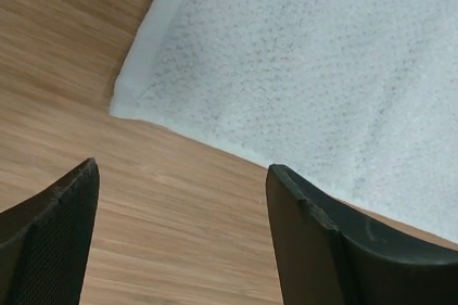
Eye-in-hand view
| side shift to align with the towel located at (340, 29) (cm) | right: 7.1 |
| the towel located at (340, 29) approach depth from fingertips (cm) | 7.5 |
